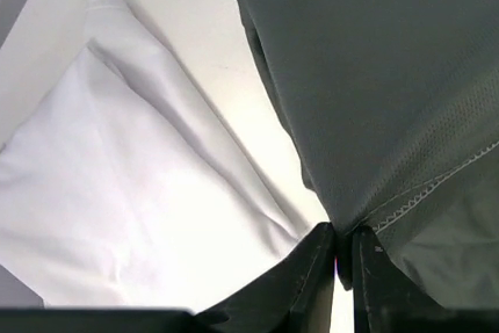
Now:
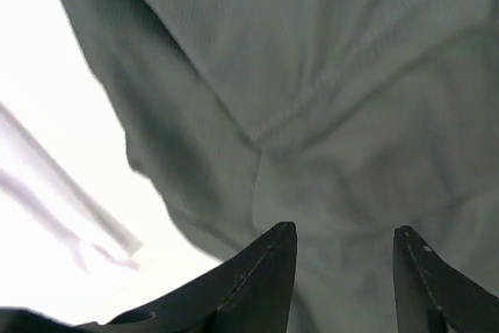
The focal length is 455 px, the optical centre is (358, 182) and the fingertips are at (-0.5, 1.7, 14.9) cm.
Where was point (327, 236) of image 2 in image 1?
[452, 245]
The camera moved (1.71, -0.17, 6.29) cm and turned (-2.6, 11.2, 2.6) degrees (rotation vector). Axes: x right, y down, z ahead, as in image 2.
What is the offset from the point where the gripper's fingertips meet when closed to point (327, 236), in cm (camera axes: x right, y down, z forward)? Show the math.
Same point in image 1: (452, 245)
Lens distortion: small
Corrected for the turn = (452, 245) rotated by (2.6, -11.2, -2.6) degrees = (364, 221)
Parallax in x = 364 - 327 = 37 px
Pixels from centre = 364 - 358 = 6 px
Depth = (focal length · move right - pixels from centre · move ahead) / parallax = (455 · 1.71 - 6 · 6.29) / 37 = (778.05 - 37.74) / 37 = 740.31 / 37 = 20.0 cm
Right of the camera = (x - centre x) · depth / focal length = (327 - 358) · 20.0 / 455 = -1.4 cm
Down from the camera = (y - centre y) · depth / focal length = (236 - 182) · 20.0 / 455 = 2.4 cm
Offset = (right, down, depth) - fingertips = (-1.4, 2.4, 20.0) - (-0.5, 1.7, 14.9) = (-0.9, 0.7, 5.1) cm
Between the fingers? no
